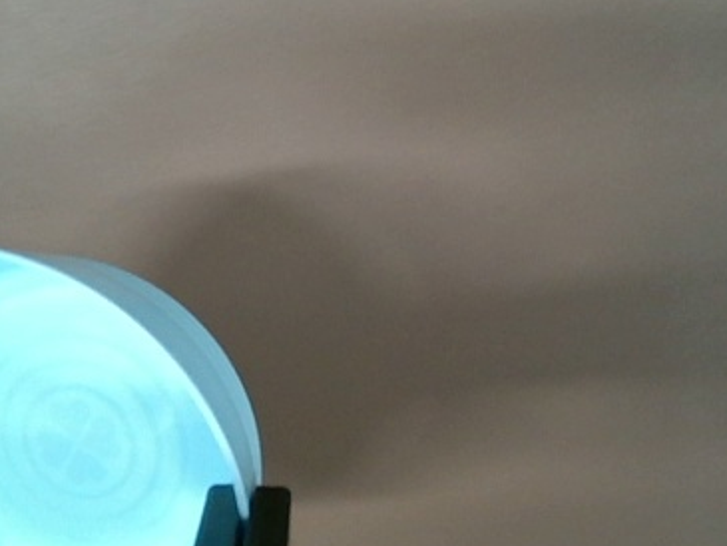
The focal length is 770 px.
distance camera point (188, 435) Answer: Its depth is about 7.7 inches.
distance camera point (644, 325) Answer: Its depth is about 10.0 inches.
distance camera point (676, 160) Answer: Its depth is about 9.3 inches.
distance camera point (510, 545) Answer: Its depth is about 11.2 inches.
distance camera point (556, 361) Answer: Its depth is about 10.2 inches.
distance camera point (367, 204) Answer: Its depth is about 9.6 inches.
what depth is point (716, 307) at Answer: The camera is 9.9 inches from point (716, 307).
